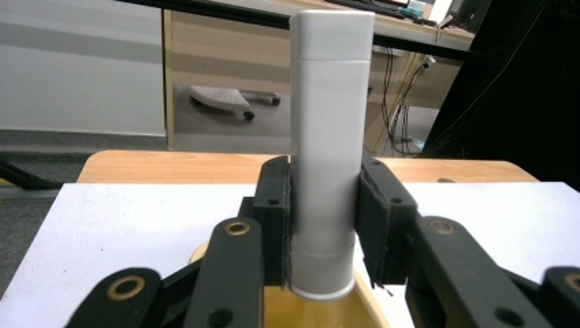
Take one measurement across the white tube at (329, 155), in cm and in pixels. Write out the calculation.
Actual span: about 2.0 cm
Edges: (292, 155), (360, 155)
Span in pixels = 360 - 292 = 68 px
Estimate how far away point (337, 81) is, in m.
0.080
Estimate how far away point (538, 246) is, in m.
0.383
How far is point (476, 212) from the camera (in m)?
0.420
